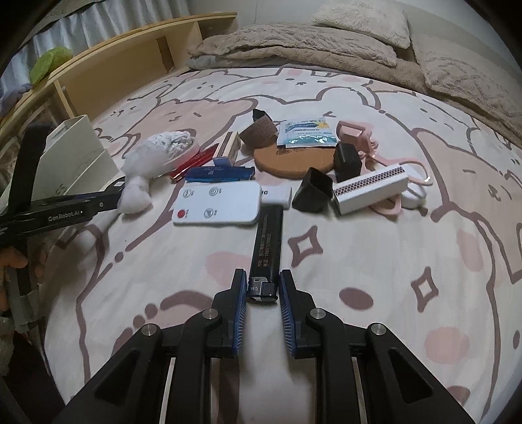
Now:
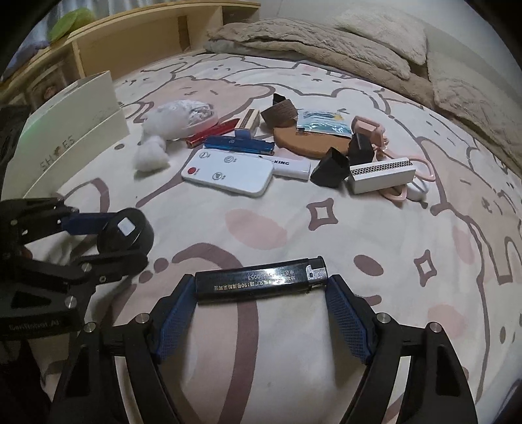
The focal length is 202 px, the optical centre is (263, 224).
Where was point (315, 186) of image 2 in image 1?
[297, 213]
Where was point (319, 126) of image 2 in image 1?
[301, 139]
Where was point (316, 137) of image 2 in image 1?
[298, 153]
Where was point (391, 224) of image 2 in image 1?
[384, 244]
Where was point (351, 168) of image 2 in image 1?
[334, 188]
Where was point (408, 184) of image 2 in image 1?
[402, 193]
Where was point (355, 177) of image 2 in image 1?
[338, 198]
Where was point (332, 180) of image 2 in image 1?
[316, 203]
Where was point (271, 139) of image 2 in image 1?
[252, 163]
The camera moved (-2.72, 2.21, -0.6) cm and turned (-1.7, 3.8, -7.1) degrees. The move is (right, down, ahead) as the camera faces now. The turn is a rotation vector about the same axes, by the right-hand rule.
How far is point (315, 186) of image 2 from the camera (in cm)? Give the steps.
In image 1: (297, 213)
Lens distortion: small
With the camera's turn undone = (297, 213) rotated by (1.7, -3.8, 7.1) degrees = (285, 211)
Parallax in x = 285 - 315 = -30 px
Pixels from centre = 285 - 263 = 22 px
Depth = (focal length × move right - pixels from centre × move ahead) / parallax = (202 × (-2.72) - 22 × (-0.6)) / (-30) = (-549.44 - (-13.2)) / (-30) = -536.24 / (-30) = 17.9 cm
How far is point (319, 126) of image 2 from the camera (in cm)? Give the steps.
In image 1: (301, 139)
Lens distortion: too large to triangulate
Estimated depth ≈ 21.6 cm
